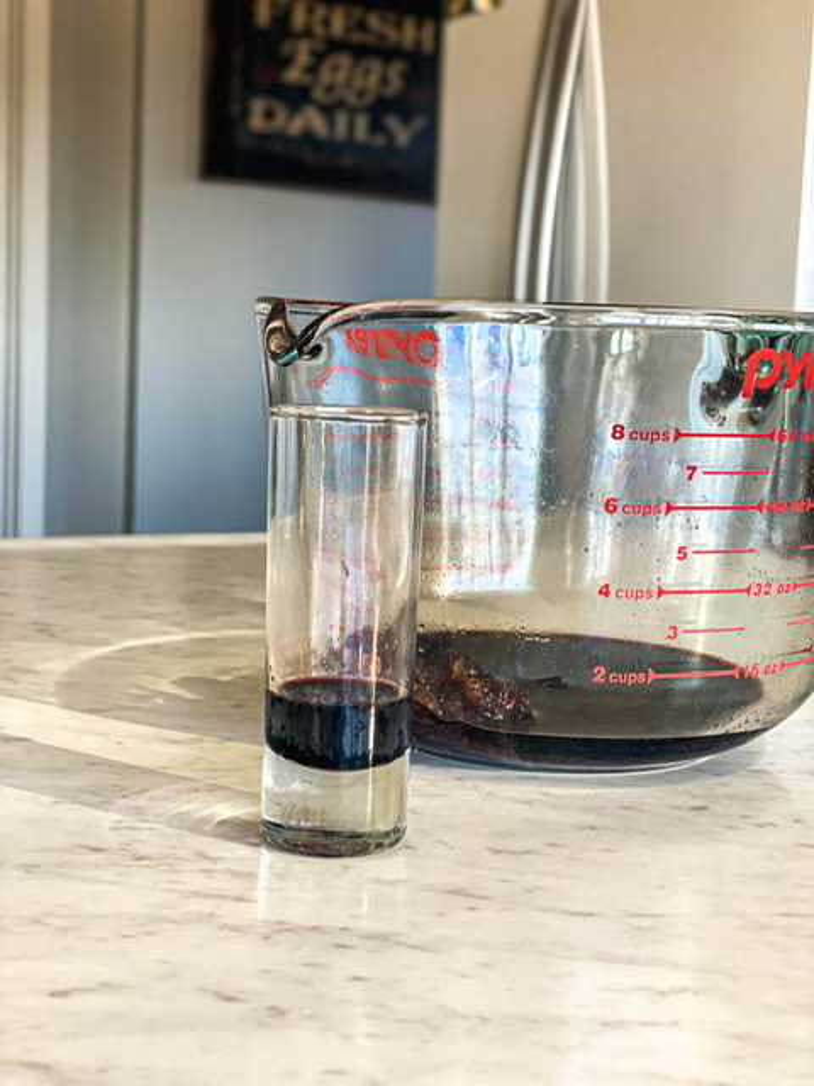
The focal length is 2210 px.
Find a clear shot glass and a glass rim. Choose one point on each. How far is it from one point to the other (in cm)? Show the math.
Clear shot glass: pixel (341, 626), depth ≈ 52.0 cm
Glass rim: pixel (350, 414), depth ≈ 51.1 cm
Offset in the image plane ≈ 4.9 cm
Depth offset = 52.0 - 51.1 = 0.9 cm
Distance = √(offset in the image plane² + depth offset²) = √(4.9² + 0.9²) = 5.0 cm
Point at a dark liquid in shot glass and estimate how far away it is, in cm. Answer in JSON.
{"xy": [338, 723], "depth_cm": 51.7}
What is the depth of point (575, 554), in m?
0.57
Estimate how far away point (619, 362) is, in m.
0.56
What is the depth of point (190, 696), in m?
0.67
